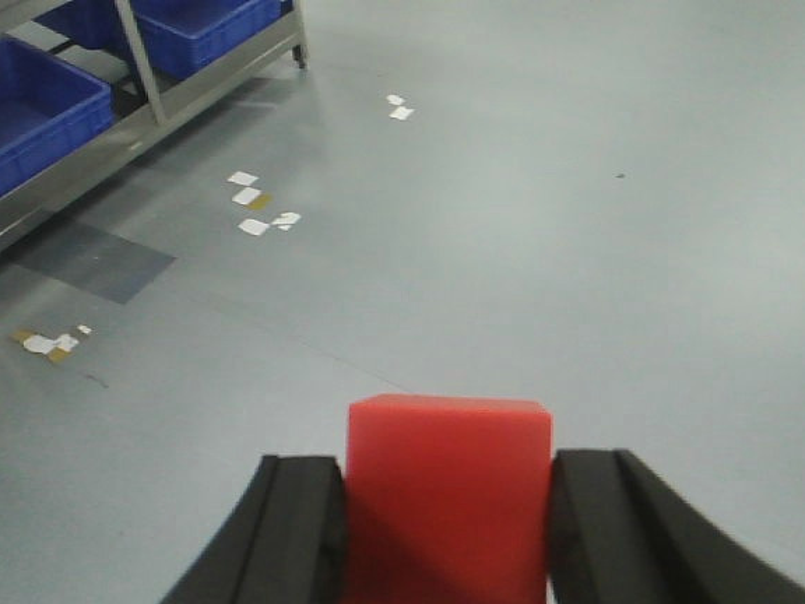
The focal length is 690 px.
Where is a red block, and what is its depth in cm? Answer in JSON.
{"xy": [446, 474], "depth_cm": 10.4}
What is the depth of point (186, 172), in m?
1.719
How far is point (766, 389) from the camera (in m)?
1.292
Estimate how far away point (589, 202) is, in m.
1.620
